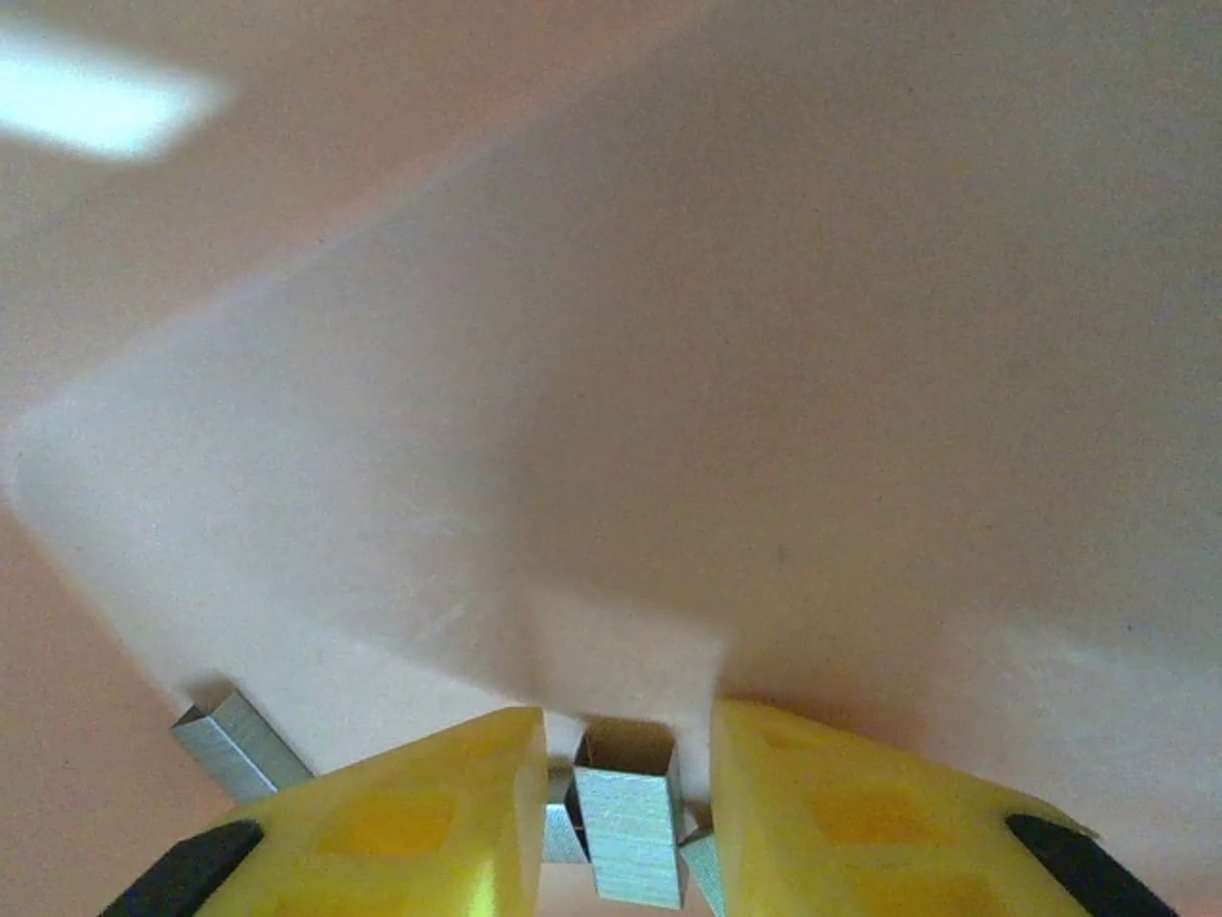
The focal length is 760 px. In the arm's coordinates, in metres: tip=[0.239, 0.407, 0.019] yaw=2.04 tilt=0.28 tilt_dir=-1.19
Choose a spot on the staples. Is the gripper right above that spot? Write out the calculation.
Staples: at (631, 835)
Spot straight below the gripper: (633, 727)
Gap right in the image ≈ 0.000 m
Gap up in the image ≈ -0.018 m
Image right, in the arm's axes = (cos(yaw), sin(yaw)) = (cos(2.04), sin(2.04)) = (-0.452, 0.892)
Image up, in the arm's axes = (-sin(yaw), cos(yaw)) = (-0.892, -0.452)
Move = gap right · image right + gap up · image up = 0.000 · (-0.452, 0.892) + (-0.018) · (-0.892, -0.452) = (0.016, 0.008) m
Goal = tip + move = (0.239, 0.407) + (0.016, 0.008) = (0.255, 0.415) m
Length of the move = √(0.016² + 0.008²) = 0.018 m
Lined up (within 0.02 m)? 0.018 < 0.02, so yes
